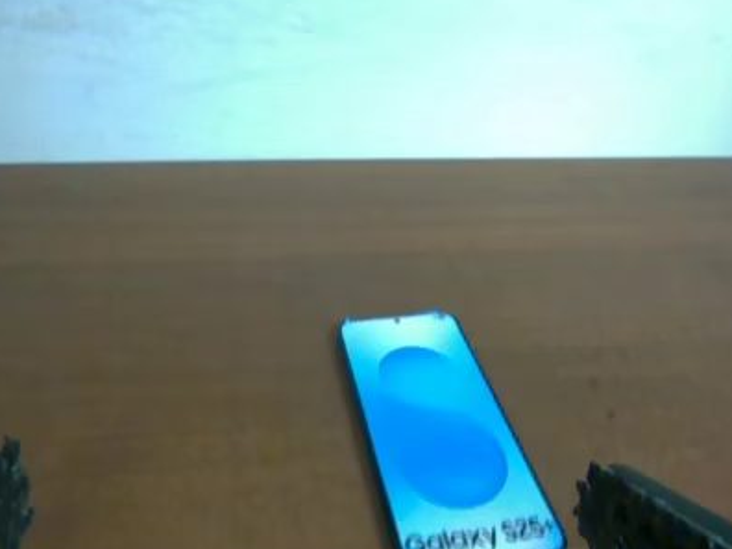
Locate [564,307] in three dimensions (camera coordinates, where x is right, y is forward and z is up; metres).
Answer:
(0.132, 0.412, -0.022)

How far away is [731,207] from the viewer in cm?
54.3

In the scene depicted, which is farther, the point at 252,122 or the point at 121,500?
the point at 252,122

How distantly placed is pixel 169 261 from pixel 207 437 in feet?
0.51

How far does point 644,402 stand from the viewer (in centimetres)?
35.2

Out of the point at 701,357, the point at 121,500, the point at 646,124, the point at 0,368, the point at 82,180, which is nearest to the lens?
the point at 121,500

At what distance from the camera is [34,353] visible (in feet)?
1.09

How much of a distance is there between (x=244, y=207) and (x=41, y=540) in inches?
11.23

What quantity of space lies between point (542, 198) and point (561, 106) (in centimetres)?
9.9

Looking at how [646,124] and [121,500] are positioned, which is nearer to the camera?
[121,500]

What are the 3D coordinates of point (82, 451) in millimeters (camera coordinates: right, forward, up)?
(-141, 285, -88)

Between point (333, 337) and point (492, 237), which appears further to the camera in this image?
point (492, 237)

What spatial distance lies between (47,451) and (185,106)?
313mm

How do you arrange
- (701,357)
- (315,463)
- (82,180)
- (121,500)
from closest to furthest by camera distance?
1. (121,500)
2. (315,463)
3. (701,357)
4. (82,180)

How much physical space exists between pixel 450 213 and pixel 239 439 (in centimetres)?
26.9

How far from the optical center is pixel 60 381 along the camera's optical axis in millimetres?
318

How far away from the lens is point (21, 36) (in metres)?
0.44

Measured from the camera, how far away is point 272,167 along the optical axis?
530 millimetres

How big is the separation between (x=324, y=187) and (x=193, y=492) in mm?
297

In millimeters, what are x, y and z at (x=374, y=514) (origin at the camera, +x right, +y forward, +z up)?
(3, 278, -111)

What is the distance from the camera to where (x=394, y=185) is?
0.52 meters

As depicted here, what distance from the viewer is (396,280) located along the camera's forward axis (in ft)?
1.38

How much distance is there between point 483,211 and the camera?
50.2cm
